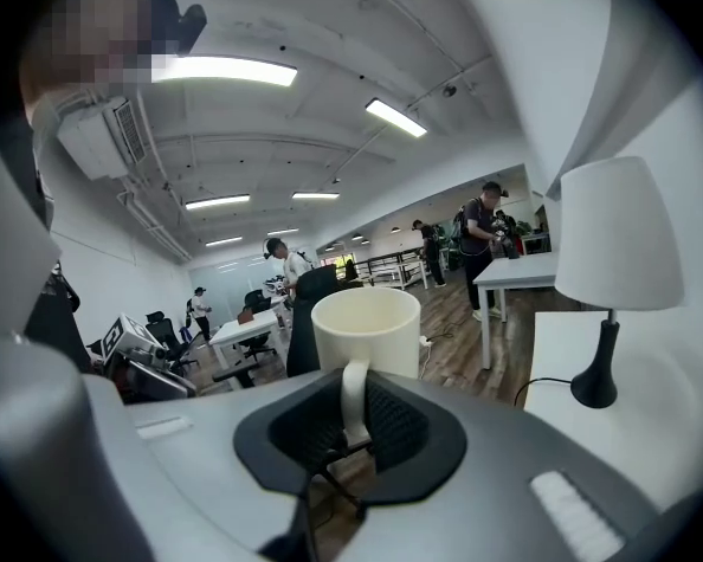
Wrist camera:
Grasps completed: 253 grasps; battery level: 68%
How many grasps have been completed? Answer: 253 grasps
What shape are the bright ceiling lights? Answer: They are long, narrow rectangles.
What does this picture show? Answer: It shows a close view of a pale mug at a gripper, with people working at tables in a bright room behind it.
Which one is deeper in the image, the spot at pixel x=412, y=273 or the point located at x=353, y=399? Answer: the spot at pixel x=412, y=273
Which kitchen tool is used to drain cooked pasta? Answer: A colander
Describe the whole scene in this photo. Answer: A cream mug is held by a dark gripper in the foreground of a large indoor room with white walls and a wood-look floor. Several people stand near white tables farther back, and a lamp with a white shade sits on the right. Long bright lights hang from the ceiling.
